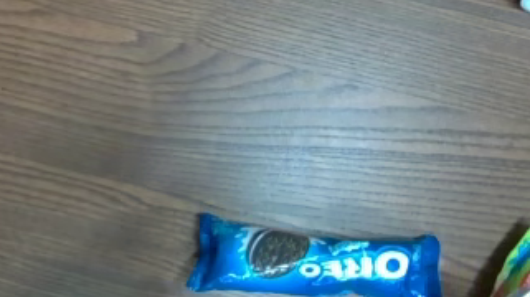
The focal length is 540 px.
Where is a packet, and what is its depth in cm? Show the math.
Location: (256, 259)
Endpoints: (200, 252), (438, 276)
Size in pixels = √((438 − 200)² + (276 − 252)²) = 239 px
Actual size ≈ 18.4 cm
Depth = focal length × actual size ÷ size in pixels = 540 × 18.4 ÷ 239 = 41.6 cm
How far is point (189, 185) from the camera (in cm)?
43.4
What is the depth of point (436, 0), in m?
0.46
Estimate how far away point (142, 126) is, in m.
0.43
